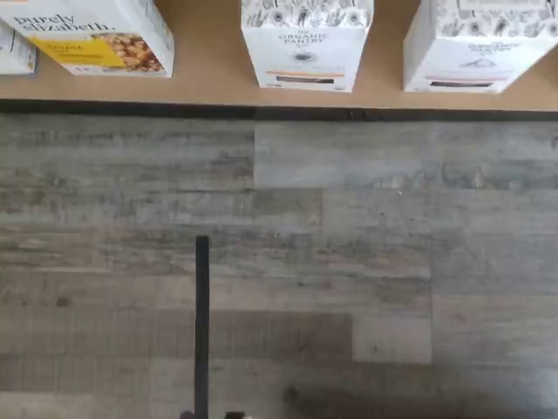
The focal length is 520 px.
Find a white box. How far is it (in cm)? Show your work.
Location: (305, 44)
Endpoints: (248, 46), (363, 46)
Size in the image = 363 - 248 = 115 px
True size: about 11.7 cm
Depth = focal length * true size / size in the image = 520 * 11.7 / 115 = 52.9 cm
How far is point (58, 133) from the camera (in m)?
0.76
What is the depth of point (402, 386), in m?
0.71
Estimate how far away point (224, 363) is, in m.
0.73
